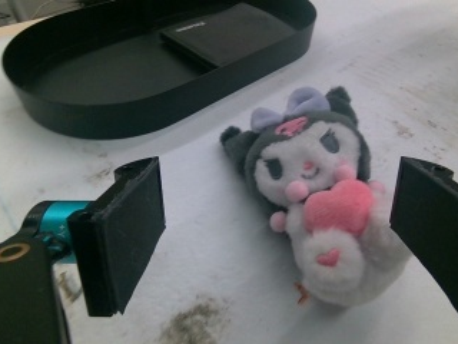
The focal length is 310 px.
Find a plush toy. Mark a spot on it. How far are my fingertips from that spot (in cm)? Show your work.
Where the fingertips would meet: pixel (277, 192), depth ≈ 11.4 cm
Plush toy: pixel (299, 156), depth ≈ 14.9 cm
Forward = object depth - fingertip depth = 14.9 - 11.4 = 3.5 cm
Right of the fingertips ≈ 1.4 cm
Down from the fingertips ≈ -1.5 cm
Distance = sqrt(forward^2 + right^2 + down^2) = sqrt(3.5^2 + 1.4^2 + (-1.5)^2) = 4.1 cm
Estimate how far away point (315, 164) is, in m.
0.148
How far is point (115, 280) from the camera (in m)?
0.072
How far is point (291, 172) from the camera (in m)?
0.149
